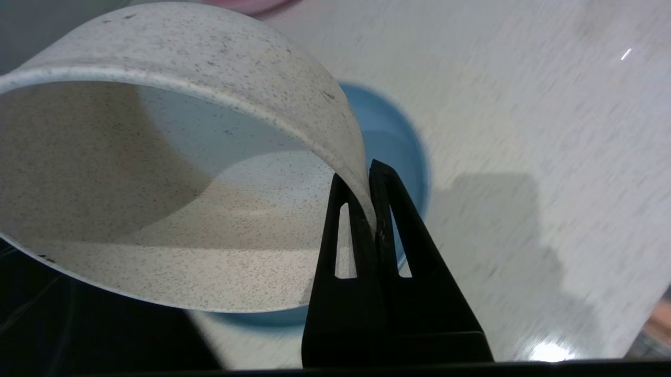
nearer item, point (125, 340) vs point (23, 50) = Point (125, 340)
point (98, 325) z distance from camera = 11.7 in
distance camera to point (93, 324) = 11.8 in
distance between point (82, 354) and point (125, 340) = 1.7 in
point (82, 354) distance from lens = 11.3 in
